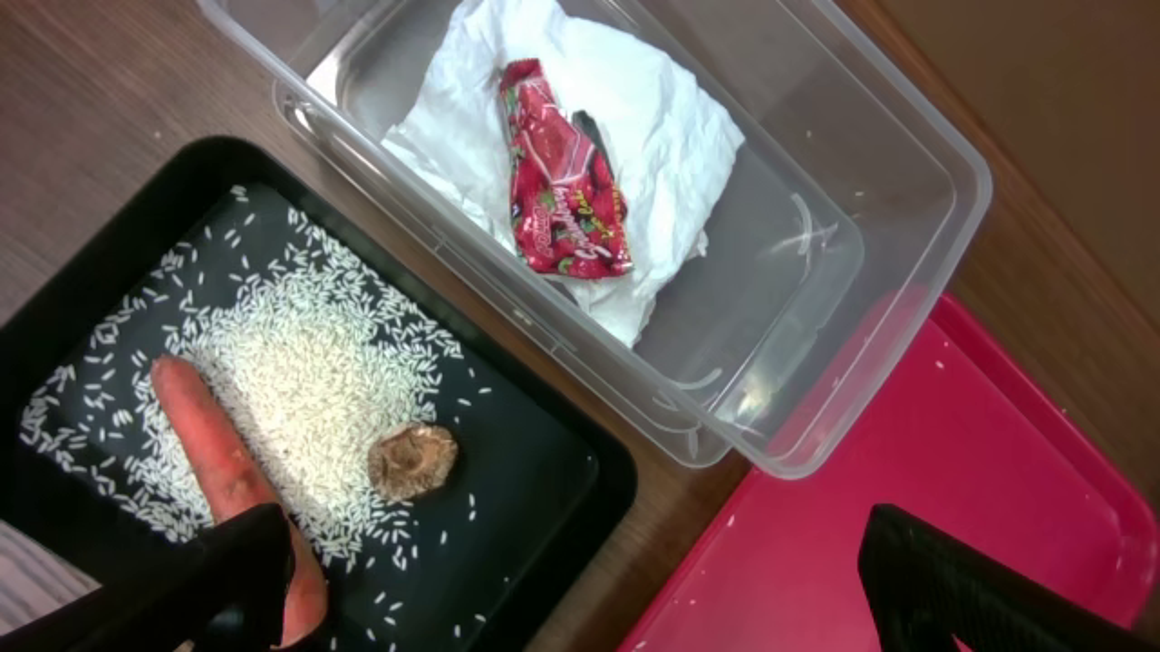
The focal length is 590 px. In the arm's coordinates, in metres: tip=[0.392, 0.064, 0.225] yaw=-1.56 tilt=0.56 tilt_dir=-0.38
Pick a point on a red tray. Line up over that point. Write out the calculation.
Red tray: pixel (965, 451)
Where the gripper would land: (479, 413)
Offset right in the image ~ 0.325 m
Offset up in the image ~ -0.031 m
Image right, in the arm's axes = (cos(yaw), sin(yaw)) = (cos(-1.56), sin(-1.56)) = (0.011, -1.000)
Image up, in the arm's axes = (-sin(yaw), cos(yaw)) = (1.000, 0.011)
Move = offset right * image right + offset up * image up = 0.325 * (0.011, -1.000) + (-0.031) * (1.000, 0.011) = (-0.027, -0.325) m
New position = tip + move = (0.392, 0.064) + (-0.027, -0.325) = (0.365, -0.261) m
Distance to move = sqrt((-0.027)**2 + (-0.325)**2) = 0.326 m
Already lined up (within 0.02 m)? 0.326 >= 0.02, so no
